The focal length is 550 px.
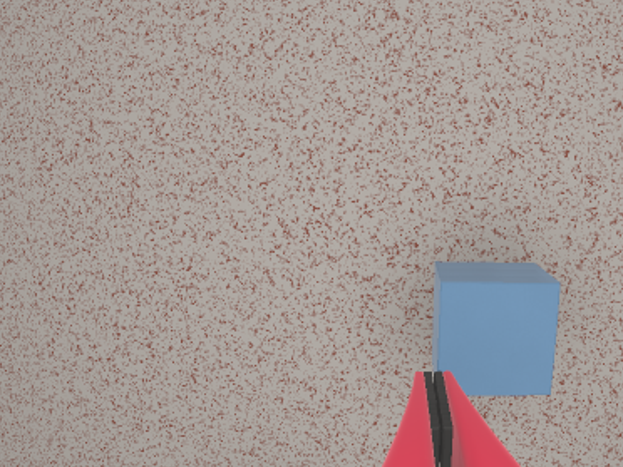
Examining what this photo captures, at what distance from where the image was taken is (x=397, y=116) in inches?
7.85

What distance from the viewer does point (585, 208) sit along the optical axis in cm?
19.1

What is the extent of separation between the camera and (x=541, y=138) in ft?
0.63

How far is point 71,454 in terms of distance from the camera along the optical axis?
0.805 ft

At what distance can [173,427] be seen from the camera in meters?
0.23

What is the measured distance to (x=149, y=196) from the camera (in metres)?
0.22

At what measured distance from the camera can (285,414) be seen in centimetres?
22.2

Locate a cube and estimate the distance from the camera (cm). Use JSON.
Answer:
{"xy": [494, 327], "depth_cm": 16.4}
